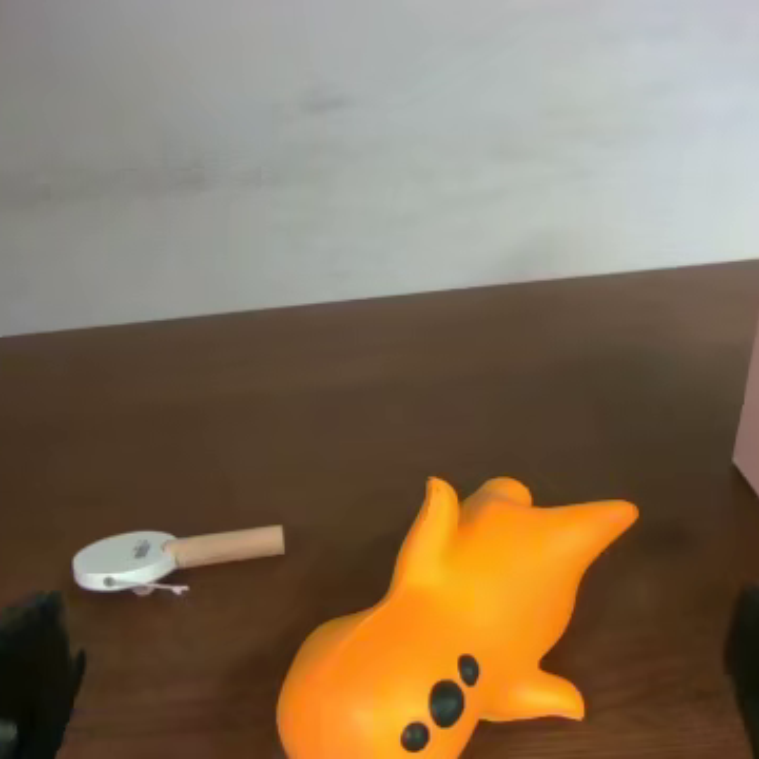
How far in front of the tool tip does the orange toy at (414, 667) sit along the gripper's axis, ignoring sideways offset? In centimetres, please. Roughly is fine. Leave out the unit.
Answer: 8
